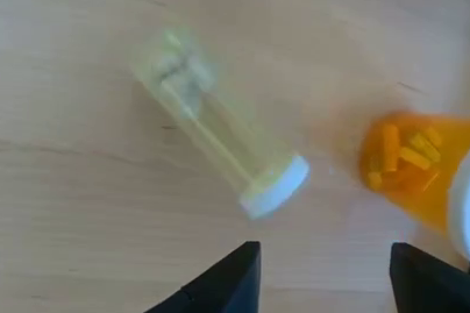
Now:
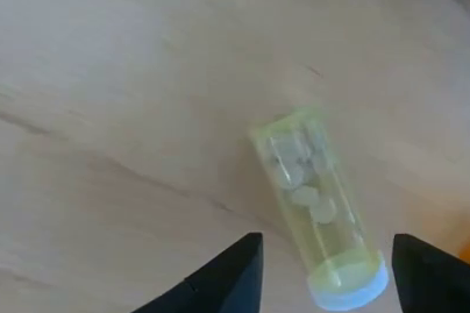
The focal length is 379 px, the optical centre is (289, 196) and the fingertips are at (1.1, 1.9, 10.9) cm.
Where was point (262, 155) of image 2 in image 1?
[151, 90]
